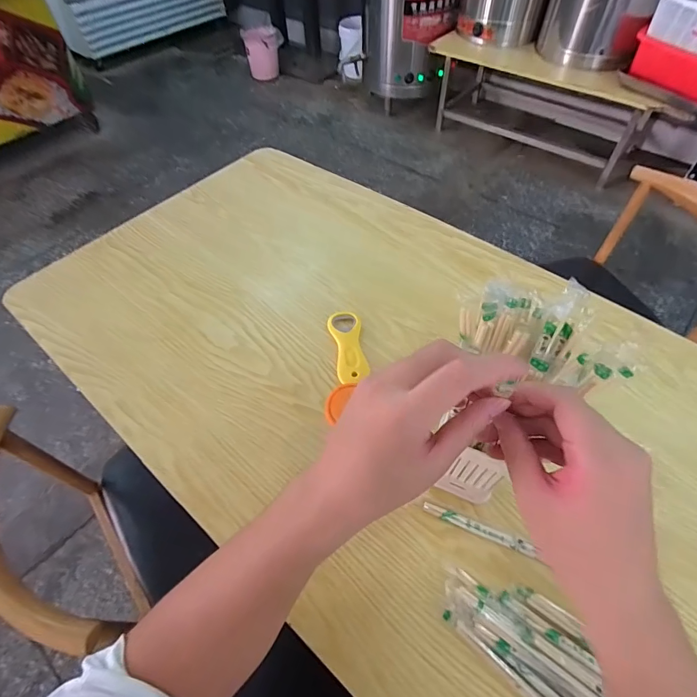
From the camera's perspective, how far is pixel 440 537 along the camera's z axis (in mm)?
428

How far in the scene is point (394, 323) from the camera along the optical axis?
58.6 cm

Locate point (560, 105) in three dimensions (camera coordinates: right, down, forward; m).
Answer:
(1.054, -1.211, 2.011)

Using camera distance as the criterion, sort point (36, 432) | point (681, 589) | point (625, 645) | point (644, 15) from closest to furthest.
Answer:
1. point (625, 645)
2. point (681, 589)
3. point (36, 432)
4. point (644, 15)

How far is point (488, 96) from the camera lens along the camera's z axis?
2.270 meters

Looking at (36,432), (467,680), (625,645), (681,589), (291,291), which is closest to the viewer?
(625,645)

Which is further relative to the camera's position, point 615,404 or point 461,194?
point 461,194

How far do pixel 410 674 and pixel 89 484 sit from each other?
2.206ft

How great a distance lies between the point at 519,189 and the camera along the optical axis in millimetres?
1890

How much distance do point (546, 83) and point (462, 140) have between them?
1.405ft

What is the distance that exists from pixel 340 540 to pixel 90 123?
8.659 ft

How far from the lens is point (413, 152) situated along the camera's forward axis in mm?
2059

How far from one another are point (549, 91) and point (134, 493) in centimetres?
240.6

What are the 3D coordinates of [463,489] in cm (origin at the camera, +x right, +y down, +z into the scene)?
(12.5, 15.3, 43.8)

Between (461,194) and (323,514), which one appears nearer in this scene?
(323,514)

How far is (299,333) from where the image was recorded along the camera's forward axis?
58.1 centimetres

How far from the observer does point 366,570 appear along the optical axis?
0.413 metres

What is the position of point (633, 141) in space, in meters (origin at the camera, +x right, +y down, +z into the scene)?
(1.408, -1.023, 1.998)

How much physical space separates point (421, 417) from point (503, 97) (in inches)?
103.41

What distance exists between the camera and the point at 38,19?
1.827m

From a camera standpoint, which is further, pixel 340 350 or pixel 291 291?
pixel 291 291

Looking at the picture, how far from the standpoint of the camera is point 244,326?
0.586m

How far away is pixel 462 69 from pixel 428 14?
399 millimetres
